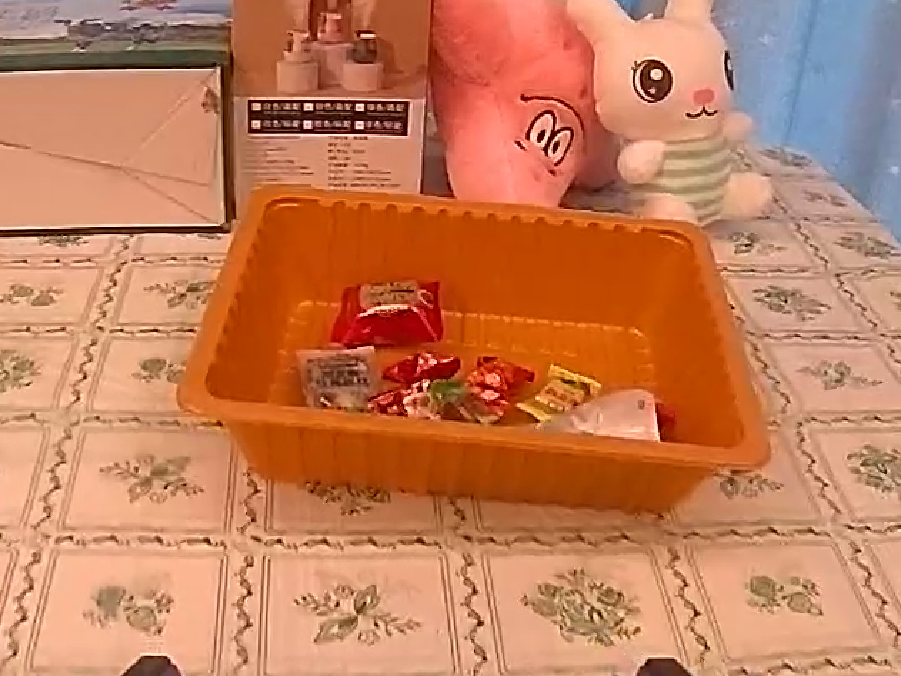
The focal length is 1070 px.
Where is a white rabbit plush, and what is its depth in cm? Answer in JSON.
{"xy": [673, 102], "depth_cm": 69.5}
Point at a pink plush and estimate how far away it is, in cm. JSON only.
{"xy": [517, 117], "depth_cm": 72.6}
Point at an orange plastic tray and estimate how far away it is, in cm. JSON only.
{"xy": [282, 315], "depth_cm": 61.8}
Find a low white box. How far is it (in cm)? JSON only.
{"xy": [39, 145], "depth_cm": 67.9}
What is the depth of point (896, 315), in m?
0.69
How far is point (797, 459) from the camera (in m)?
0.56
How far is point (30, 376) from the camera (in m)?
0.58
